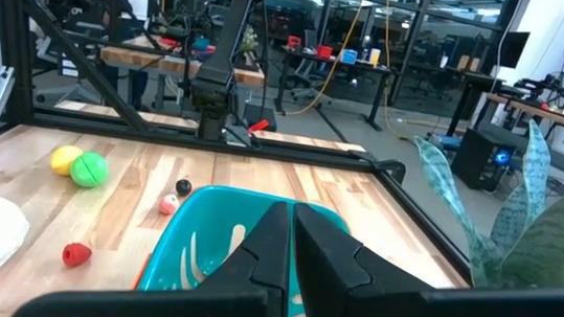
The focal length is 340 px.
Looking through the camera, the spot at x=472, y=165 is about 296.5 cm away.
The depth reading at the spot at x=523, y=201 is 25.9 cm.
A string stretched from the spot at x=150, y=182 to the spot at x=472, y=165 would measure 304.4 cm.
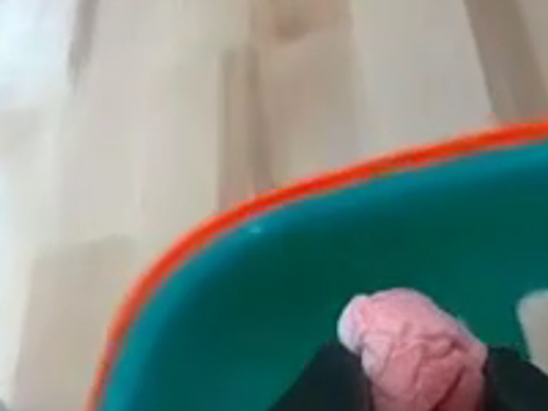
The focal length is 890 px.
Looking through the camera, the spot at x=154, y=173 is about 34.5 cm away.
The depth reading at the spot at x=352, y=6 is 36.2 cm.
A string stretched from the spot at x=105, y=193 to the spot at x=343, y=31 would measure 11.3 cm.
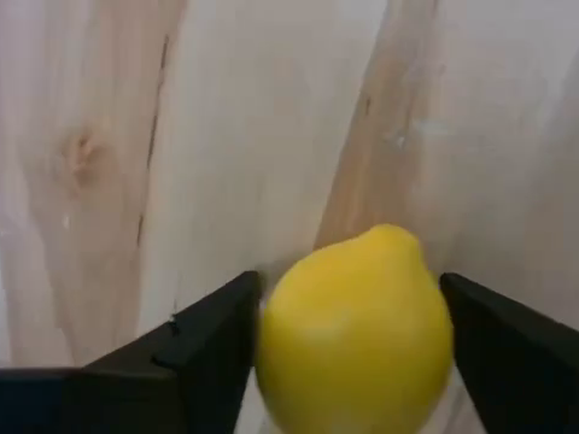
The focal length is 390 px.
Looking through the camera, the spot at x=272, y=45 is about 8.8 cm away.
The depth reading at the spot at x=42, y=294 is 11.3 cm.
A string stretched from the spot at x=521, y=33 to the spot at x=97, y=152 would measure 10.2 cm.
